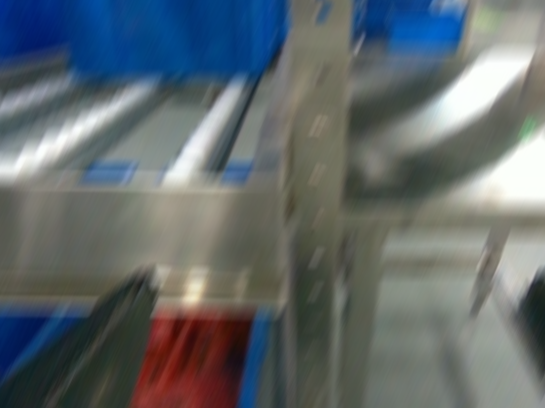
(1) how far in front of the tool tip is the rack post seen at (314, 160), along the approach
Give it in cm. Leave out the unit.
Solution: 29.0
